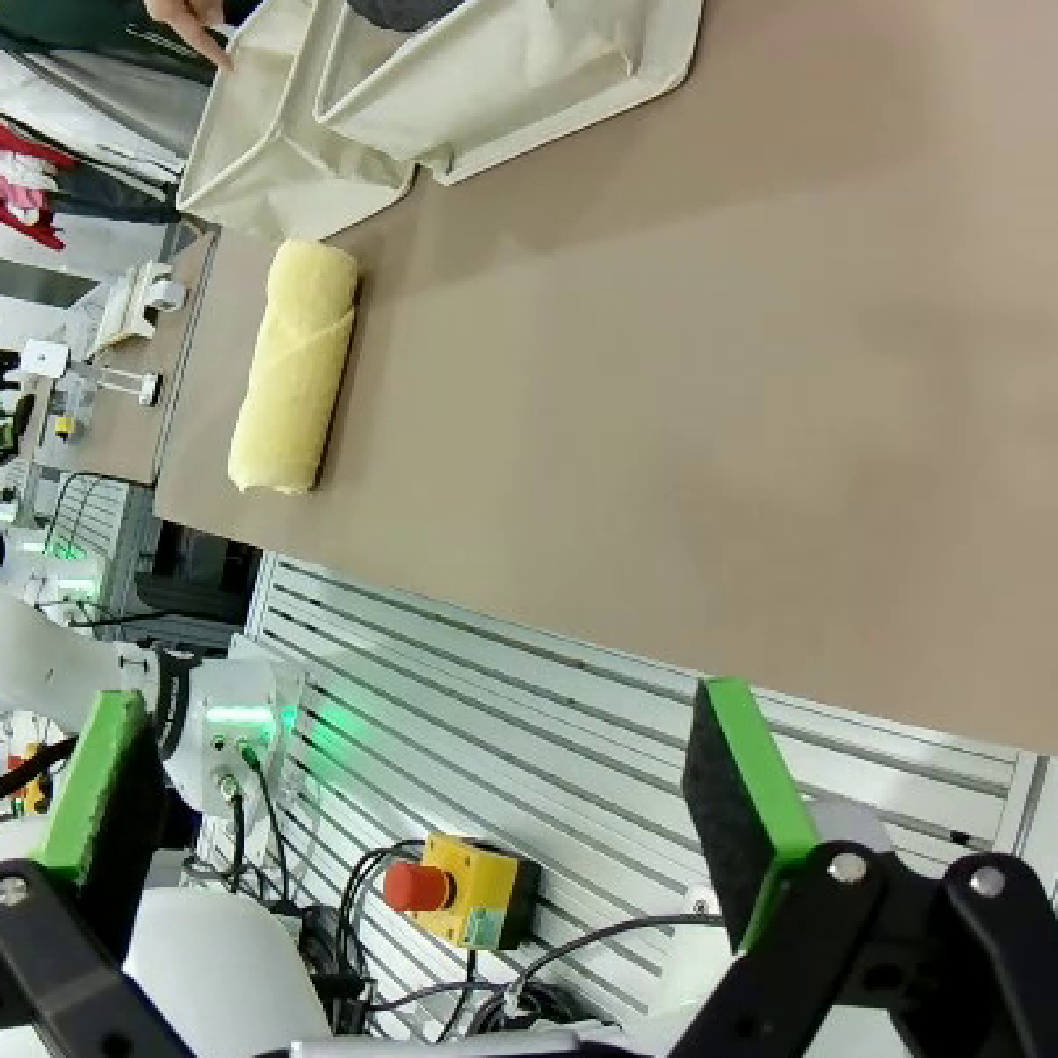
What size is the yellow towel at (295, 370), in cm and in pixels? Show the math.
Physical span ≈ 21.0 cm
Edge pixels: (269, 487), (323, 246)
Span in pixels = √((323 − 269)² + (487 − 246)²) = 247 px
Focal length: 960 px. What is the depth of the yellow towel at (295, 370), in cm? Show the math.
Depth = focal length × physical span ÷ span in pixels = 960 × 21.0 ÷ 247 = 81.6 cm
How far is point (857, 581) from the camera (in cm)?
35.7
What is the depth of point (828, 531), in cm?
37.5
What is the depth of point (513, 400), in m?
0.593
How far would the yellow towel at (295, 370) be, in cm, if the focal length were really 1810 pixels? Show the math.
Depth = focal length × physical span ÷ span in pixels = 1810 × 21.0 ÷ 247 = 153.9 cm
